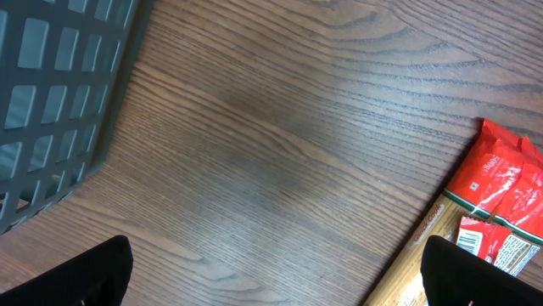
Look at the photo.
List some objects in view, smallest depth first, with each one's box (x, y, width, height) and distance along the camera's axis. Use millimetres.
1. gray plastic basket: [0, 0, 153, 234]; 172 mm
2. red snack package: [456, 217, 56, 47]; 211 mm
3. red snack package: [447, 119, 77, 93]; 214 mm

